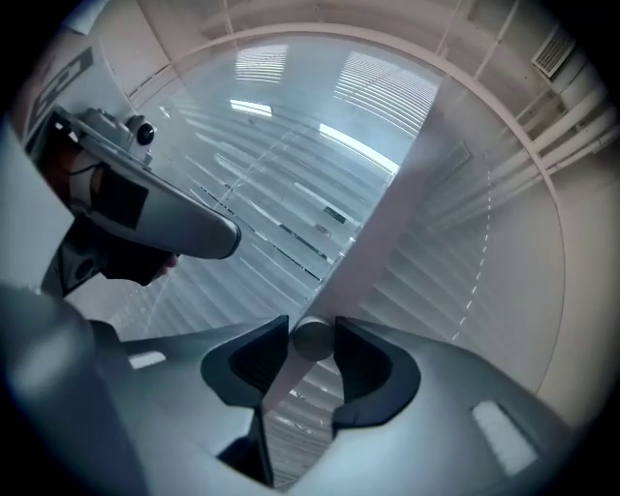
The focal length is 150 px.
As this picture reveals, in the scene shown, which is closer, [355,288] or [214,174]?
[355,288]

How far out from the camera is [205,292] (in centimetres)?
14.3

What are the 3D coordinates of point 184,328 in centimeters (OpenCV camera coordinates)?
(-15.8, 10.6, 13.5)

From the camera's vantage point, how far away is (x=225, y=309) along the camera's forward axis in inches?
5.54

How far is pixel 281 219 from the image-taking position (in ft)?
0.538

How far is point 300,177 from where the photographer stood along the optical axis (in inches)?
6.86

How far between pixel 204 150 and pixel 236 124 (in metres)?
0.072

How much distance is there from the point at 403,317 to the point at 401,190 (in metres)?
0.134

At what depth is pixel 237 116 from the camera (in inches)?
7.89

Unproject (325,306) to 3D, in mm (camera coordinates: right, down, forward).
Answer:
(12, 47, 106)

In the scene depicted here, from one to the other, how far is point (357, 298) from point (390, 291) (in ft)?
0.211

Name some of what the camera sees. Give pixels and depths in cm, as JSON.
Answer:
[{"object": "tilt wand", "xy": [313, 344], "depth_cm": 9.1}]

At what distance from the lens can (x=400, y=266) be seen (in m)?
0.148

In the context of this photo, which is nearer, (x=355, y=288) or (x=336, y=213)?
(x=355, y=288)

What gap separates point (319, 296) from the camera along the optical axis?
4.13 inches

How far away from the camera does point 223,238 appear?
0.080m

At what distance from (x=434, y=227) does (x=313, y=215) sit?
159mm

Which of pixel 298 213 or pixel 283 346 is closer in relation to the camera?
pixel 283 346
